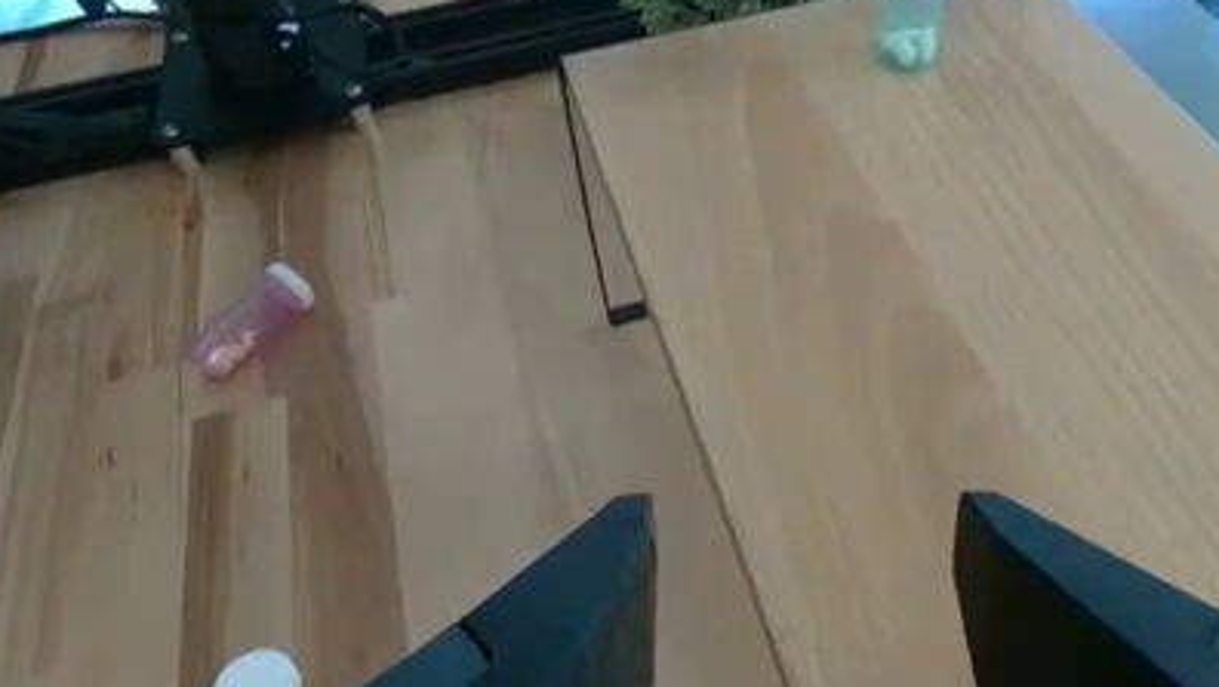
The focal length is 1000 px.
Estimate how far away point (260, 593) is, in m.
0.403
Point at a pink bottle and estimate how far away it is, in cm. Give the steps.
Location: (266, 312)
Opposite edges: (201, 371), (299, 278)
Span in pixels = √((299 - 201)² + (371 - 278)²) = 135 px
Physical span ≈ 6.4 cm
Depth = focal length × physical span / span in pixels = 1000 × 6.4 / 135 = 47.4 cm
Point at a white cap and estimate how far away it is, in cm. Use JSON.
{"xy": [260, 685], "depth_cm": 31.5}
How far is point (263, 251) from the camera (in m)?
0.537
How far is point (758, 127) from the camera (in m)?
0.343
